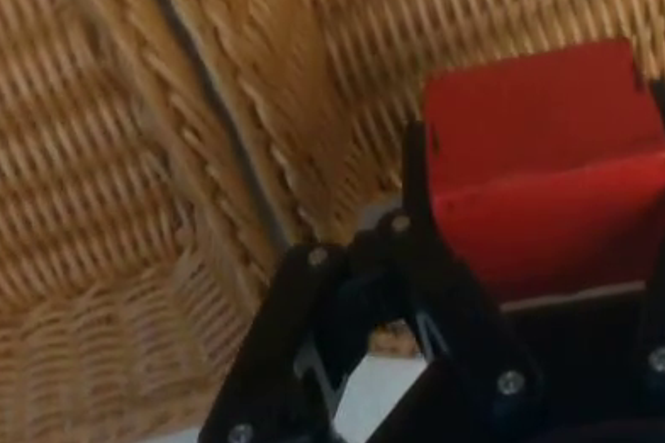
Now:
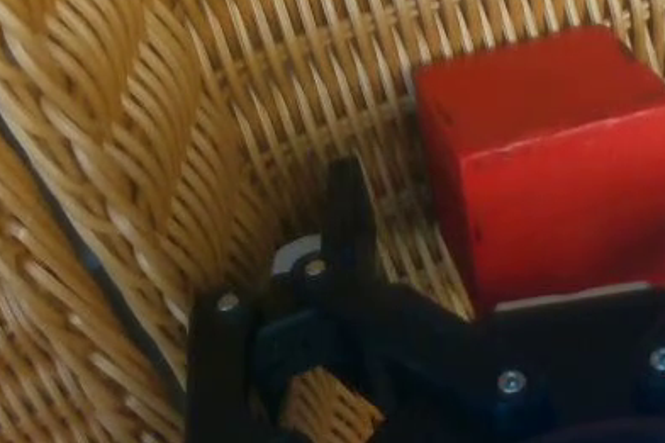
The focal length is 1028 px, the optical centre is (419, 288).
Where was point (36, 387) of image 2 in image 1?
[98, 123]
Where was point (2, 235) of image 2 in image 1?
out of view
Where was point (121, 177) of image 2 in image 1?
out of view
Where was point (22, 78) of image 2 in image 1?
out of view
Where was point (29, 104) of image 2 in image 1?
out of view
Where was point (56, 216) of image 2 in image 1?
out of view
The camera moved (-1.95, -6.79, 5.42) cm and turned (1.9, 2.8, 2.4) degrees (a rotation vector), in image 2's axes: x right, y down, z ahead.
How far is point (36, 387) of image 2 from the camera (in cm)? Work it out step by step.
Match in image 1: (98, 123)
Lens distortion: small
Corrected for the turn = (98, 123) rotated by (-1.9, -2.8, -2.4) degrees = (38, 170)
Shift in y = 170 - 387 = -217 px
Pixels from centre = 170 - 288 = -118 px
Depth = (focal length * move down - pixels from centre * move ahead) / shift = (1028 * (-6.79) - (-118) * 5.42) / (-217) = (-6980.12 - (-639.56)) / (-217) = -6340.56 / (-217) = 29.2 cm
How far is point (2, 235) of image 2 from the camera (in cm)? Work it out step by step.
Match in image 1: out of view, so can't triangulate
Estimated depth ~ 21.0 cm
